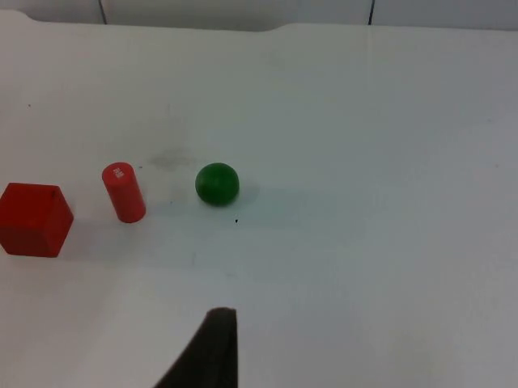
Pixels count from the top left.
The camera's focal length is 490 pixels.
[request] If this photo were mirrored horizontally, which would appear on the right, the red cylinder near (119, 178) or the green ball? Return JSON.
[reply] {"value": "the red cylinder"}
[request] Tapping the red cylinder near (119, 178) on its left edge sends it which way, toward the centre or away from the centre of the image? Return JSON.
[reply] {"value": "toward the centre"}
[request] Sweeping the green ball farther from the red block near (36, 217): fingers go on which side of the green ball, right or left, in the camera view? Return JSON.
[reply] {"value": "left"}
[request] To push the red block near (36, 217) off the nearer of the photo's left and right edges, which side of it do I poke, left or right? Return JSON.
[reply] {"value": "right"}
